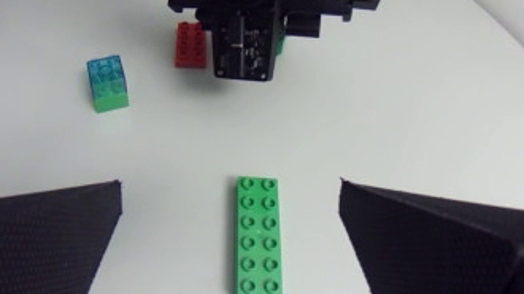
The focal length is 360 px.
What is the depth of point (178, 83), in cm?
35.3
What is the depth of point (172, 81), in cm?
35.3
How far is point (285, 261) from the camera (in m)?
0.252
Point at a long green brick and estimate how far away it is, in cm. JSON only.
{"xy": [261, 237], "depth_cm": 24.5}
